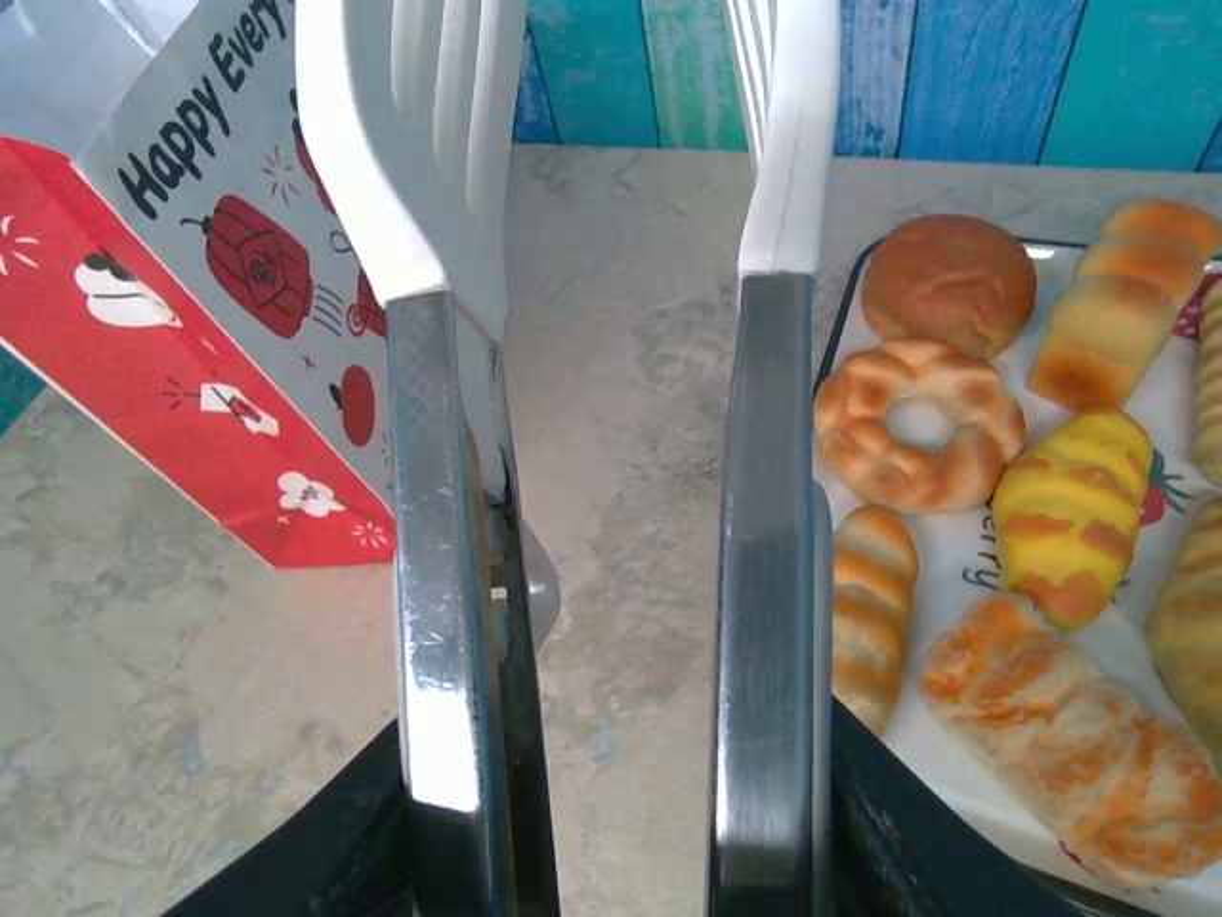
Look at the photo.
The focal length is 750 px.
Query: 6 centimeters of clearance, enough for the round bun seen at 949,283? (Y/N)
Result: N
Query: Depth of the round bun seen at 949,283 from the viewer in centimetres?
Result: about 40.7 centimeters
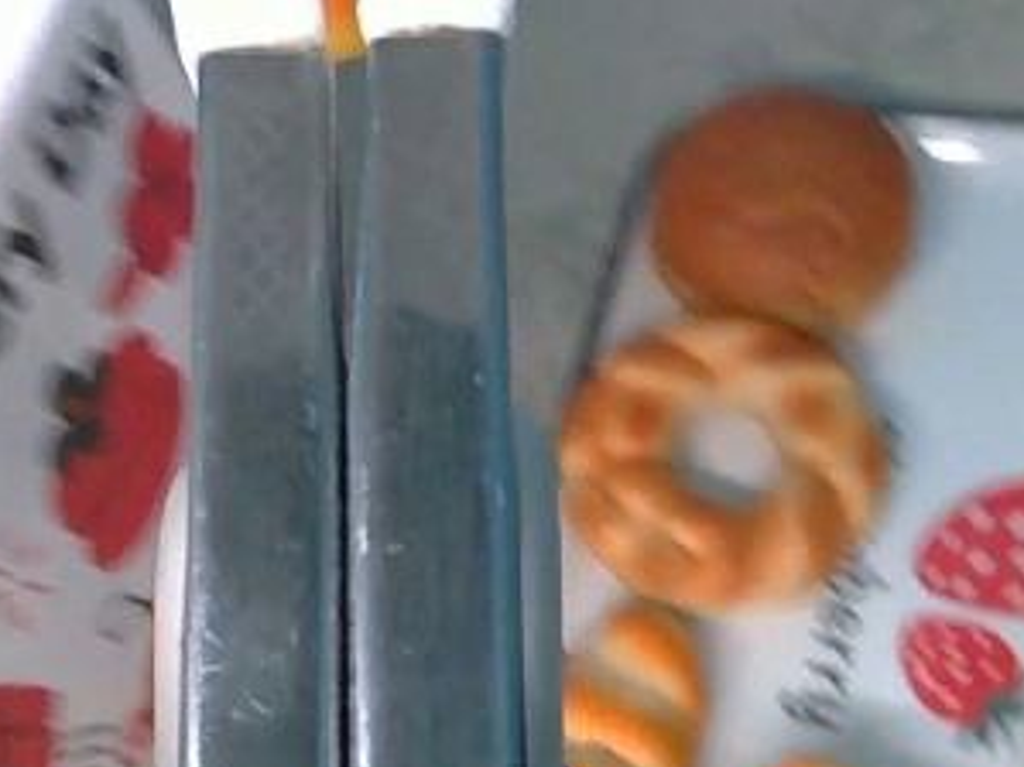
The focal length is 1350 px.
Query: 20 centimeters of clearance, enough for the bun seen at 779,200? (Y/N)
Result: Y
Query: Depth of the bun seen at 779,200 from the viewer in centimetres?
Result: about 45.5 centimeters
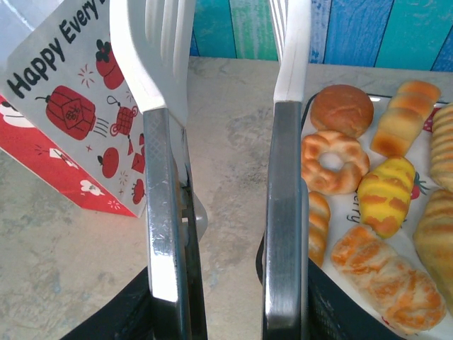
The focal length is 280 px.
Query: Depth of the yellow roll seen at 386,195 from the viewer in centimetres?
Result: about 33.3 centimeters
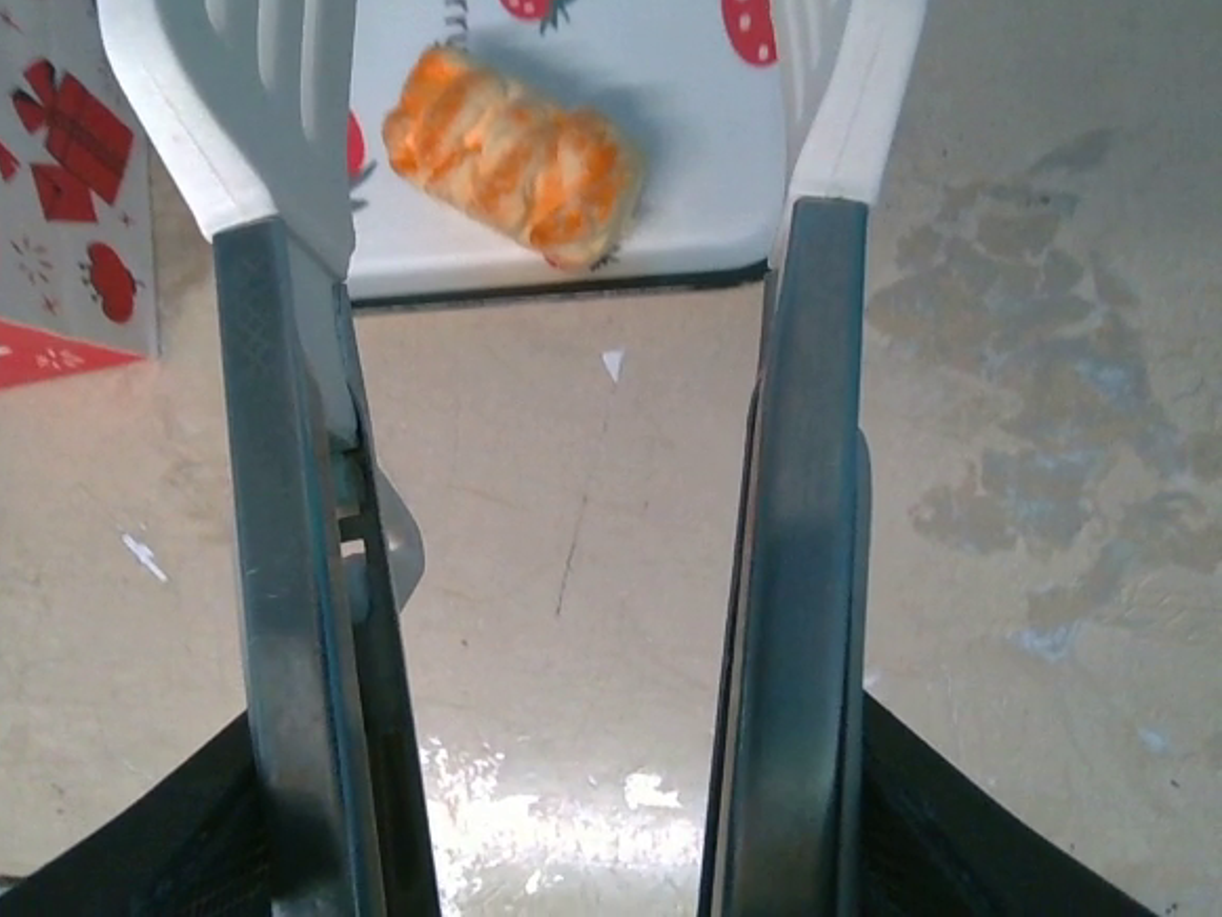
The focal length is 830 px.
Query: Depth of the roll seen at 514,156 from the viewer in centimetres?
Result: about 32.3 centimeters
